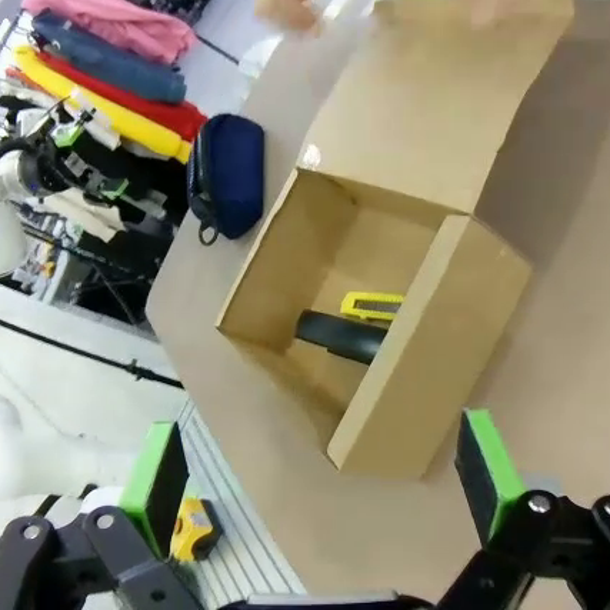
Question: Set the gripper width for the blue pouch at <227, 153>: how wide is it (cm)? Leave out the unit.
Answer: 10.8

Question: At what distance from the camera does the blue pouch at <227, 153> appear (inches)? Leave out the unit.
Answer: 28.8

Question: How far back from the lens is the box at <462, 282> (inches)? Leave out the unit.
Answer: 12.4

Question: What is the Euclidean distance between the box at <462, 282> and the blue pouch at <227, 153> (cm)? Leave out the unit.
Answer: 50.4

